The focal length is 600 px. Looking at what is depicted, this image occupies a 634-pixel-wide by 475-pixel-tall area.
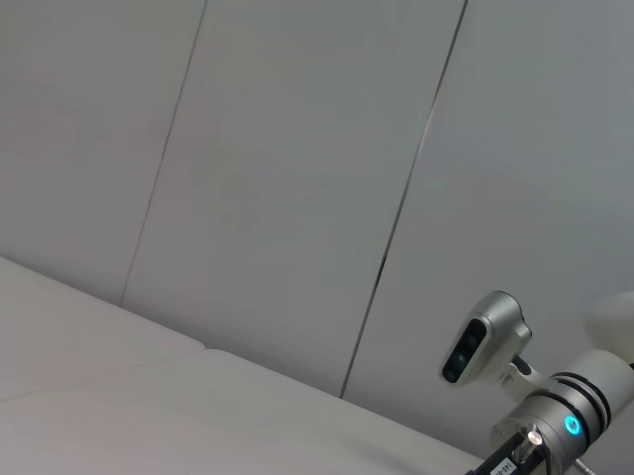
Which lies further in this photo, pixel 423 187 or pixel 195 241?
pixel 195 241

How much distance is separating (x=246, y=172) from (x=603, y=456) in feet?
2.031

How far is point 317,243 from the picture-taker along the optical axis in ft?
2.905

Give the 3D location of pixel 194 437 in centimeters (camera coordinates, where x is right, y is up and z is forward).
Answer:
(-11.0, -18.6, 57.4)

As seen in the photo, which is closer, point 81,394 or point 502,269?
point 81,394

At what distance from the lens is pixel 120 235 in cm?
98.8

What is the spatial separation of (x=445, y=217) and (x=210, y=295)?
37.6 cm

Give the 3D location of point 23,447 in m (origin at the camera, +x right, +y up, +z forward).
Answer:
(-0.221, -0.159, 0.468)

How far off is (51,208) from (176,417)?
567 millimetres

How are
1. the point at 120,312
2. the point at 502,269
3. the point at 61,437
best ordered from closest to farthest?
the point at 61,437 → the point at 502,269 → the point at 120,312

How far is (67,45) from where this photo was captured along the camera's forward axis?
101.8 cm

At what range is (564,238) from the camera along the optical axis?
0.781 m

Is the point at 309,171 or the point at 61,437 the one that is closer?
the point at 61,437

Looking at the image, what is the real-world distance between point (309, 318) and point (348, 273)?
0.291ft

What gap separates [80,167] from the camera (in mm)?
1010

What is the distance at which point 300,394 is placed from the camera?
787 millimetres

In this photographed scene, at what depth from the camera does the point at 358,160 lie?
86.7 centimetres

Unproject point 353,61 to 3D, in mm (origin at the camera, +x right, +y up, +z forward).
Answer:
(61, 259, 872)

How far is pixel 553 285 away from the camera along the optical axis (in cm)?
78.4

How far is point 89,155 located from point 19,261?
0.728 ft

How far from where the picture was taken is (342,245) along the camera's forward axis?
0.873 m

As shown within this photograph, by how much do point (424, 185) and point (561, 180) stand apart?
0.567 ft

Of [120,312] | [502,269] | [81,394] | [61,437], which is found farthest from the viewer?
[120,312]
